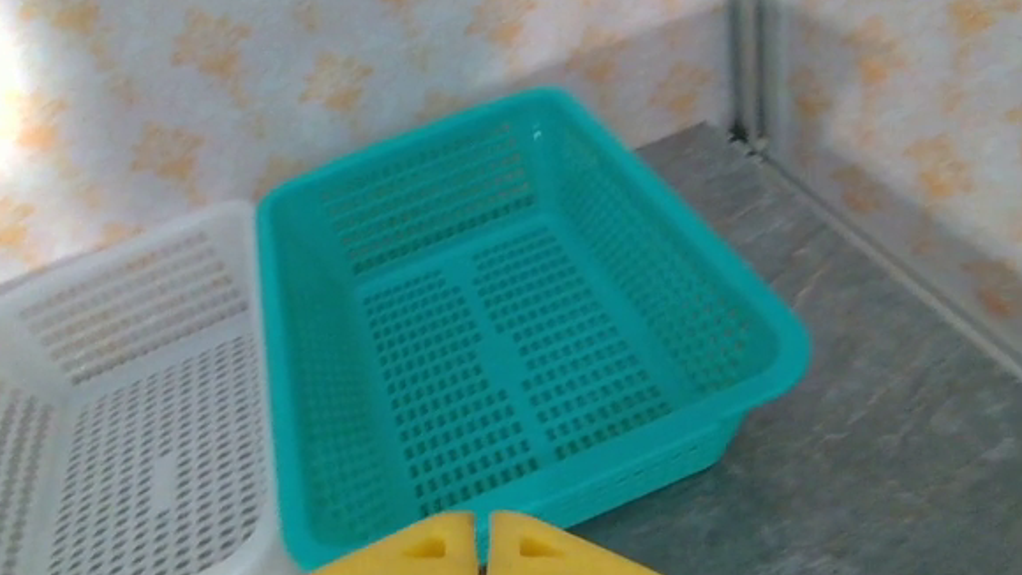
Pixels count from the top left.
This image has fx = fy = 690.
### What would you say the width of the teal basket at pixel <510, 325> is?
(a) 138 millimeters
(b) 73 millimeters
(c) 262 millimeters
(c)

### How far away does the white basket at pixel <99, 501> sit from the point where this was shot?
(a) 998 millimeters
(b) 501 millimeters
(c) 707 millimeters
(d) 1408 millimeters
(b)

